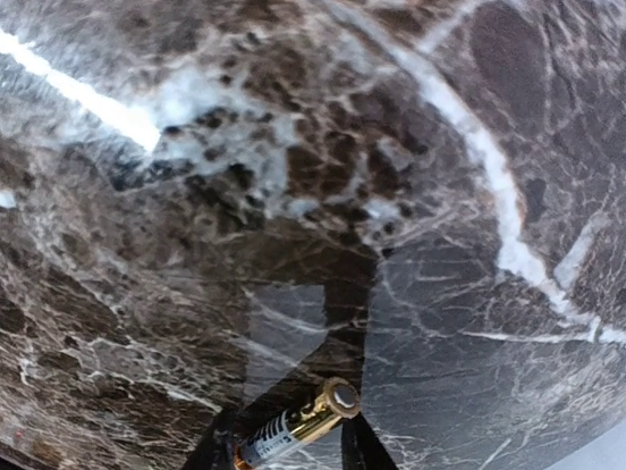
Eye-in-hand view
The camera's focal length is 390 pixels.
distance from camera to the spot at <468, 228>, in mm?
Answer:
63 millimetres
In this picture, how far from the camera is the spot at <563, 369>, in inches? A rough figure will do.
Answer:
4 inches
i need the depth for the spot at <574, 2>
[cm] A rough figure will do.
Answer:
4 centimetres
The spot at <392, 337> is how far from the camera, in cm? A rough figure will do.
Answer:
8 centimetres
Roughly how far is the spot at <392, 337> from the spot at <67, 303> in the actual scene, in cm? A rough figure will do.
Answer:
7 centimetres
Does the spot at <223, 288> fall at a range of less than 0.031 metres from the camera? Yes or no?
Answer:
no
